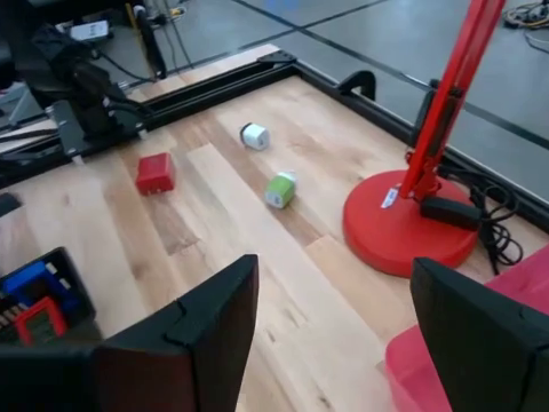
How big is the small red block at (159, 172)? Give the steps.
Physical size ~ 5.1 cm
Edge pixels: (136, 177), (174, 169)
Apparent size = sqrt((174 - 136)**2 + (177 - 169)**2) = 39 px
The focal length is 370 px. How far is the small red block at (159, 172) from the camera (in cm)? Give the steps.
Depth = focal length * physical size / apparent size = 370 * 5.1 / 39 = 48.4 cm
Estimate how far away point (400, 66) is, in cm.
276.6
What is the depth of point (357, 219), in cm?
41.2
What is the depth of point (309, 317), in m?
0.360
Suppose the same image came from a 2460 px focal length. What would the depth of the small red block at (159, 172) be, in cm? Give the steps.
Depth = focal length * physical size / apparent size = 2460 * 5.1 / 39 = 321.7 cm
